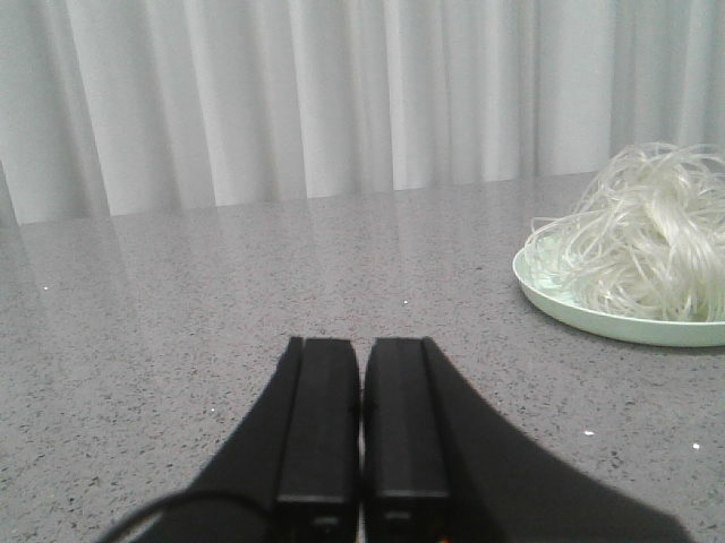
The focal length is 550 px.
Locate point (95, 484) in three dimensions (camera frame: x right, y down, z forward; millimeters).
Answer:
(-124, 110, 259)

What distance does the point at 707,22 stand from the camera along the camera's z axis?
28.85 inches

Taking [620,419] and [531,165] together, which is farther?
[531,165]

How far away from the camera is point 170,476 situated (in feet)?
0.849

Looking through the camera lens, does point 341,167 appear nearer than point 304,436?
No

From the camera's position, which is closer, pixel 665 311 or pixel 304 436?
pixel 304 436

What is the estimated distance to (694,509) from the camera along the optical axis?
211 mm

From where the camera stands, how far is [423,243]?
55.6 centimetres

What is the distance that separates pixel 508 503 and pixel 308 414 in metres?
0.035

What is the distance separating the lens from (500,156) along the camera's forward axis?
79.2 centimetres

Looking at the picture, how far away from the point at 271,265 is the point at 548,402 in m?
0.319

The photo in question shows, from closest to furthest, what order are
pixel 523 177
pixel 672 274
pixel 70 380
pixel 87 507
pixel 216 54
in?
pixel 87 507 < pixel 672 274 < pixel 70 380 < pixel 216 54 < pixel 523 177

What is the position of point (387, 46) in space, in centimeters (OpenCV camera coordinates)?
(3.3, -26.7, 74.7)

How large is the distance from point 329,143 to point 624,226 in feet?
1.681

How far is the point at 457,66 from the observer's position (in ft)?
2.527

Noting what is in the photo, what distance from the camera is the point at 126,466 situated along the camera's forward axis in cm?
26.9

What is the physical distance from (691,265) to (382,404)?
0.936ft

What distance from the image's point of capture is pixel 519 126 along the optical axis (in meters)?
0.796

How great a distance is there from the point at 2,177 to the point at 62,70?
0.571 feet

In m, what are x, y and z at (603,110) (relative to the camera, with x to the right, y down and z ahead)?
(0.329, -0.187, 0.767)

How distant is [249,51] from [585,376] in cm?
63.3

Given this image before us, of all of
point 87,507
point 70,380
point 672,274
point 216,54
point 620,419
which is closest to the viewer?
point 87,507

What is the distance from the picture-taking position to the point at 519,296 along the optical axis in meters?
0.408
